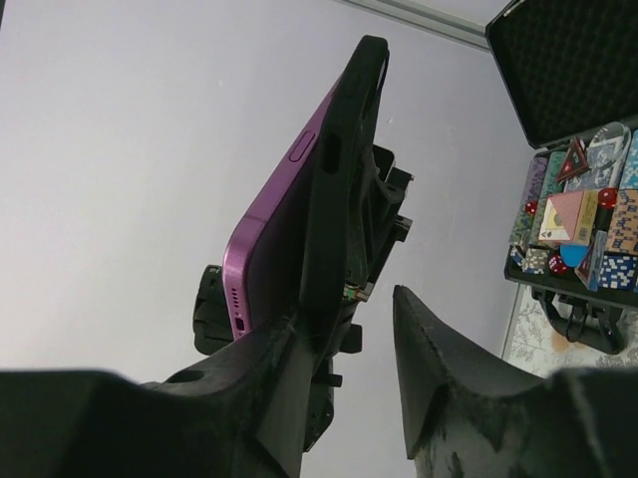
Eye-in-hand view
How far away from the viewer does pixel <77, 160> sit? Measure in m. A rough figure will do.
0.75
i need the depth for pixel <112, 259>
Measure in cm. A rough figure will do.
75
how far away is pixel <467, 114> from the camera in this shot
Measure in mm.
787
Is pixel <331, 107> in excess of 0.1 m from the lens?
Yes
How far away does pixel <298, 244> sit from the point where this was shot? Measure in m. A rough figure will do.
0.15
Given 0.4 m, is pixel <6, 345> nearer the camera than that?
No
